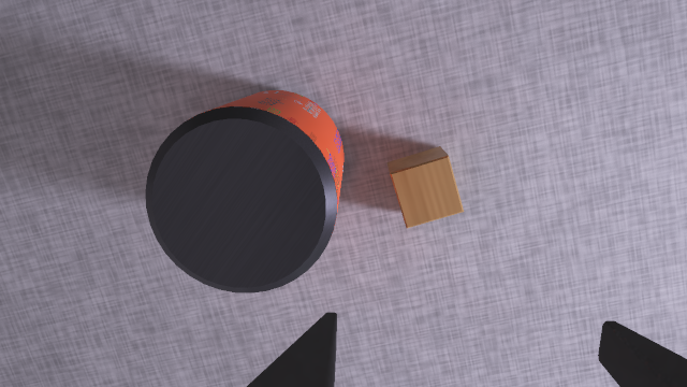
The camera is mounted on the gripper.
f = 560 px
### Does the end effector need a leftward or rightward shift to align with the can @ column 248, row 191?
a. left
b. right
a. left

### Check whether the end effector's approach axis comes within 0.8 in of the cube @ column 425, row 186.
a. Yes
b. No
a. Yes

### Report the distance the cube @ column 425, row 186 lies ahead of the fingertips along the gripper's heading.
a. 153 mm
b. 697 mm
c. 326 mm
a. 153 mm

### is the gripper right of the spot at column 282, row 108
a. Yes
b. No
a. Yes

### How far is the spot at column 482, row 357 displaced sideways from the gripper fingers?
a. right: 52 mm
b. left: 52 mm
a. right: 52 mm

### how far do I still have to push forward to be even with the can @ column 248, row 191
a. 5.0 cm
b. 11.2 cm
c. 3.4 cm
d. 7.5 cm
d. 7.5 cm

